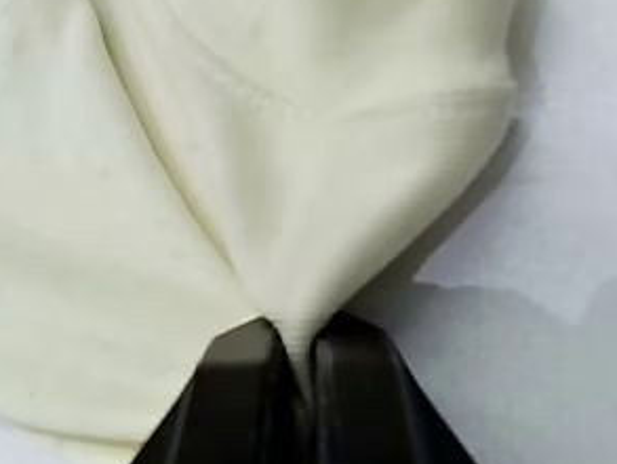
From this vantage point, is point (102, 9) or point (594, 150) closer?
point (594, 150)

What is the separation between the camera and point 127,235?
0.363 feet

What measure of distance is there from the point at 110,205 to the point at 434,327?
0.060 m

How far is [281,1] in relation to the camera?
3.94 inches

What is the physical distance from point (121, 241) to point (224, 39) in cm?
3.7

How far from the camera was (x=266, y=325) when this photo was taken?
0.269ft

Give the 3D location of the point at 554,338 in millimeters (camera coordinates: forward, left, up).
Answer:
(86, -34, -15)

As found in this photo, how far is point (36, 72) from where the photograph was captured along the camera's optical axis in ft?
0.414

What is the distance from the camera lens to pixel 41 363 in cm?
12.3

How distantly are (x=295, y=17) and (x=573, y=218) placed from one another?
49 mm

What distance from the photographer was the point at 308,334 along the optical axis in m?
0.084

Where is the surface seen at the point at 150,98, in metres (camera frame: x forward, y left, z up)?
(0.115, 0.027, 0.022)

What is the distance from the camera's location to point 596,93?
0.090 meters

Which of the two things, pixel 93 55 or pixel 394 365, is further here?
pixel 93 55

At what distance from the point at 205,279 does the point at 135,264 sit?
0.015 metres

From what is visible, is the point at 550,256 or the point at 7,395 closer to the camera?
the point at 550,256

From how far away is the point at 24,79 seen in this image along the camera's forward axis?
0.418 ft

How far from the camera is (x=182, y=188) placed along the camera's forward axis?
0.109 m

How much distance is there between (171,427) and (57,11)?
0.088 m

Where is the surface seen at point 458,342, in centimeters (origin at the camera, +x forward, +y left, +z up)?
(9.2, -2.2, -1.6)

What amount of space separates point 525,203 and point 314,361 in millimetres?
39
